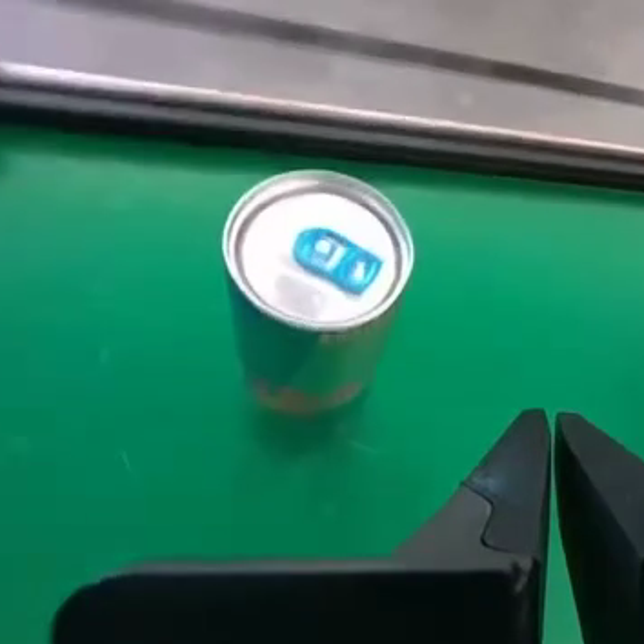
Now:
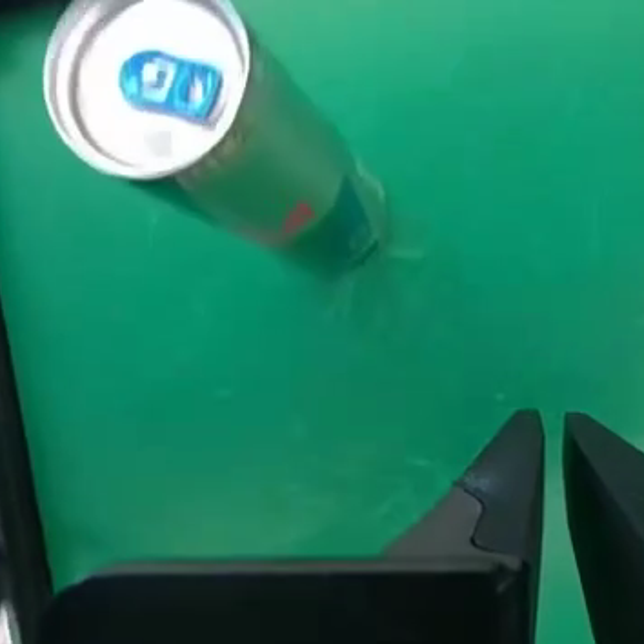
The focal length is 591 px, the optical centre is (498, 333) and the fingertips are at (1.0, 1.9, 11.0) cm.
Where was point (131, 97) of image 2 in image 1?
[300, 258]
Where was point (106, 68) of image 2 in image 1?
[282, 227]
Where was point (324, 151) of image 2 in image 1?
[383, 344]
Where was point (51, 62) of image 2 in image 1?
[240, 205]
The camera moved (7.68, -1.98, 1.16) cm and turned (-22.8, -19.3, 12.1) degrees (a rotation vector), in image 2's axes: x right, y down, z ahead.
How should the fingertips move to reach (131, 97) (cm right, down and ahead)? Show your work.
Match in image 1: (300, 258)
Lens distortion: small
Corrected for the turn = (300, 258) rotated by (22.8, 19.3, -12.1) degrees = (458, 32)
Disparity in x = 458 - 131 = 327 px
Pixels from centre = 458 - 498 = -40 px
Depth = (focal length · move right - pixels from centre · move ahead) / disparity = (591 · 7.68 - (-40) · 1.16) / 327 = (4538.88 - (-46.4)) / 327 = 4585.28 / 327 = 14.0 cm
Right of the camera ≈ -8.8 cm
Down from the camera ≈ -5.7 cm
From the fingertips = (right, down, depth) - fingertips = (-8.8, -5.7, 14.0) - (1.0, 1.9, 11.0) = (-9.8, -7.6, 3.0) cm
Is that point where the fingertips would close? no
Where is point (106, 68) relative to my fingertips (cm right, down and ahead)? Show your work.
Match in image 1: (282, 227)
Lens distortion: small
Corrected for the turn = (282, 227) rotated by (22.8, 19.3, -12.1) degrees = (431, 3)
Disparity in x = 431 - 106 = 325 px
Pixels from centre = 431 - 498 = -67 px
Depth = (focal length · move right - pixels from centre · move ahead) / disparity = (591 · 7.68 - (-67) · 1.16) / 325 = (4538.88 - (-77.72)) / 325 = 4616.6 / 325 = 14.2 cm
Right of the camera ≈ -9.6 cm
Down from the camera ≈ -6.5 cm
From the fingertips = (right, down, depth) - fingertips = (-9.6, -6.5, 14.2) - (1.0, 1.9, 11.0) = (-10.6, -8.4, 3.2) cm
Is that point where the fingertips would close? no
